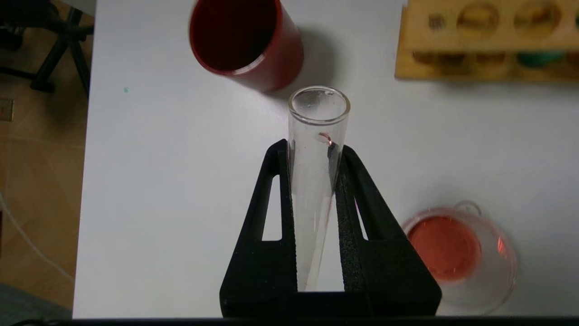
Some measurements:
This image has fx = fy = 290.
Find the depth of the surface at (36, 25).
98.2 centimetres
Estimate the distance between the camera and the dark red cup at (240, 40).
29.5 centimetres
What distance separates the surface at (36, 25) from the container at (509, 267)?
138.7 centimetres
